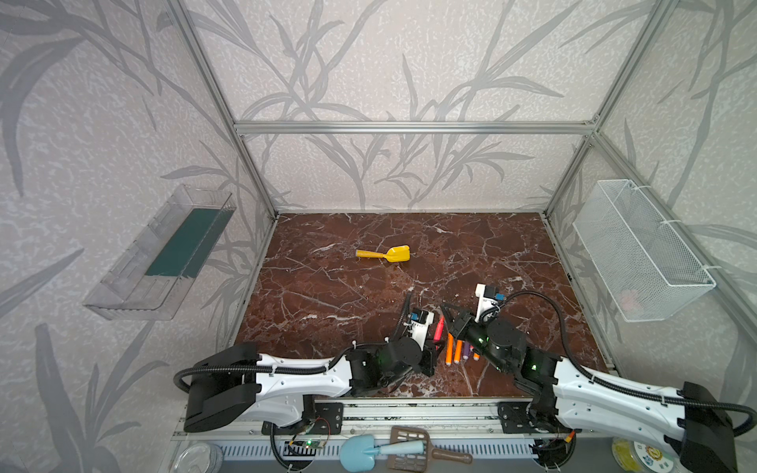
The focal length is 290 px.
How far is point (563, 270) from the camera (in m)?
1.06
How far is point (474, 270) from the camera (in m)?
1.06
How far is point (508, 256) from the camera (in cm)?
109.8
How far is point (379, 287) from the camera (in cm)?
100.8
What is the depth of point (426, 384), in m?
0.81
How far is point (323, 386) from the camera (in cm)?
52.2
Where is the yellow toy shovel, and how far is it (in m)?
(398, 253), 1.099 m
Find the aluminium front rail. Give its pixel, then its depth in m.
(519, 418), 0.742 m
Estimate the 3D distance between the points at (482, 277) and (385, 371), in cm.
57.2
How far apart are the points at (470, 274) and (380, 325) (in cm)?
36.9
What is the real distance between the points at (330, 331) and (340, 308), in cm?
8.2
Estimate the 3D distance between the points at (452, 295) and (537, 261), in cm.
36.5
